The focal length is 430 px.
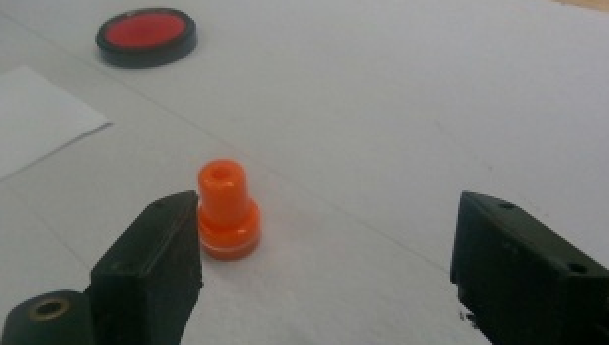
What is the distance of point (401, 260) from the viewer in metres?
0.177

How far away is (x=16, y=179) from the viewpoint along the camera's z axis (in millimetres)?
211

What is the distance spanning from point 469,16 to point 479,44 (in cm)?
4.7

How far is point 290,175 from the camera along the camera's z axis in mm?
213

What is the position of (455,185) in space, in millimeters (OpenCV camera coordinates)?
(72, 6, 209)

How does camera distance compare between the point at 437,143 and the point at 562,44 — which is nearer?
the point at 437,143

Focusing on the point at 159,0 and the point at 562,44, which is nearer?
the point at 562,44

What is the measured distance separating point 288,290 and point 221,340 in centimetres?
3.2

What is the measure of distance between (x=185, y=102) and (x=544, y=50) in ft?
0.805

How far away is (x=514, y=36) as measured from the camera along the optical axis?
0.322 meters

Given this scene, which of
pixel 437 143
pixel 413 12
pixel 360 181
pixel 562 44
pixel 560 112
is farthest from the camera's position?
pixel 413 12

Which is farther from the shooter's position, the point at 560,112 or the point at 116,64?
the point at 116,64

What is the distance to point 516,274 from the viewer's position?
7.8 centimetres

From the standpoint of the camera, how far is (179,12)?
0.323 meters

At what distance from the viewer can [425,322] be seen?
0.157 meters

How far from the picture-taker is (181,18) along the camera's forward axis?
12.46 inches

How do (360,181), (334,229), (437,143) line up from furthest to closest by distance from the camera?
(437,143) → (360,181) → (334,229)

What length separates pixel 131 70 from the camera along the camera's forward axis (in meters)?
0.289

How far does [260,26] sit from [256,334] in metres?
0.250

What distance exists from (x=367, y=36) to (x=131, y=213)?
0.213m

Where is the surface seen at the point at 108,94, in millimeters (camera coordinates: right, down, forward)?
(-123, -49, 268)

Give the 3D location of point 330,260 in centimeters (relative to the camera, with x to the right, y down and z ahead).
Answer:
(1.0, 3.6, 17.7)

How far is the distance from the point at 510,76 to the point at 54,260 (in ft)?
0.906
